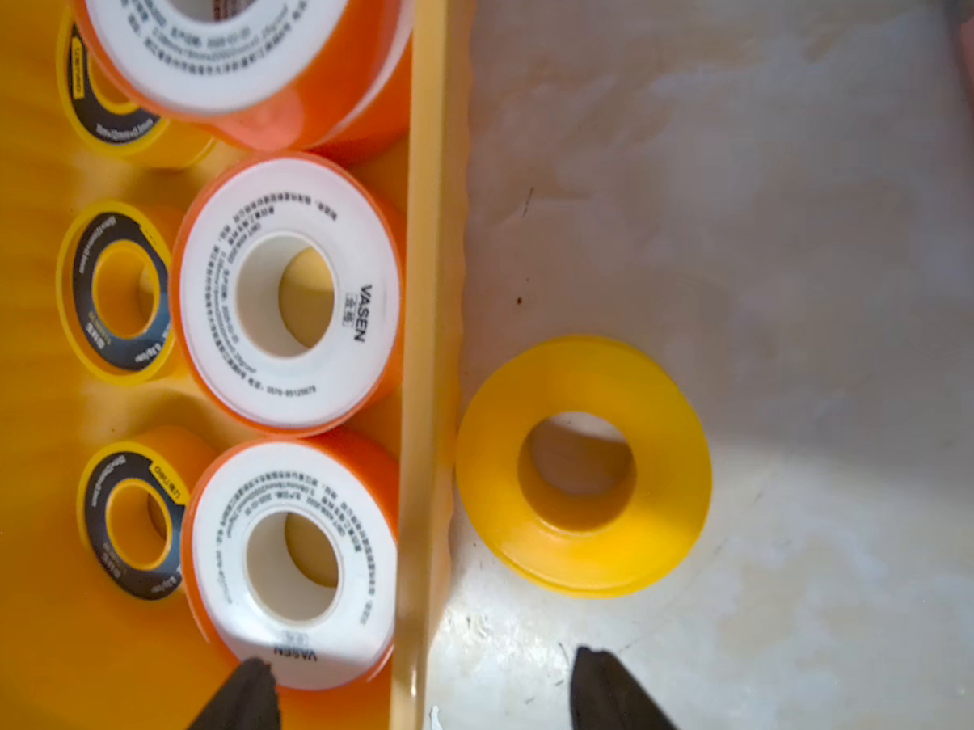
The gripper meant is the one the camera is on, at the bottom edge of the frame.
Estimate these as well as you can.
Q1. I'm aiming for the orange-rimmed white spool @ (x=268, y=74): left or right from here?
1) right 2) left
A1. 2) left

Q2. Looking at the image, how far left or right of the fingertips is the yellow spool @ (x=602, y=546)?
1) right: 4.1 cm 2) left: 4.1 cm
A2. 1) right: 4.1 cm

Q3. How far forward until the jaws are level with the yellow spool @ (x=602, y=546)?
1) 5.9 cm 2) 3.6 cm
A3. 2) 3.6 cm

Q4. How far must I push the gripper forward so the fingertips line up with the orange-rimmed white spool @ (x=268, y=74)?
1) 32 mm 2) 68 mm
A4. 2) 68 mm

